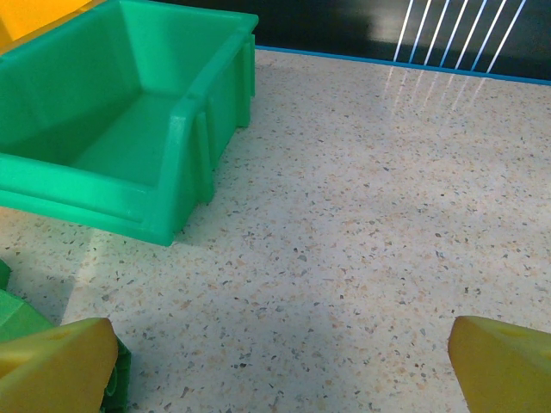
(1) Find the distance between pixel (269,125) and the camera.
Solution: 11.5 inches.
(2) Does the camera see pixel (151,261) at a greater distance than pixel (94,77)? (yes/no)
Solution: No.
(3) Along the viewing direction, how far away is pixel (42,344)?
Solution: 2.9 inches.
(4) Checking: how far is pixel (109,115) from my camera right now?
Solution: 10.7 inches.
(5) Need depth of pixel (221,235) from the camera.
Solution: 8.3 inches.
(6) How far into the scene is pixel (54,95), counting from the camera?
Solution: 8.5 inches.
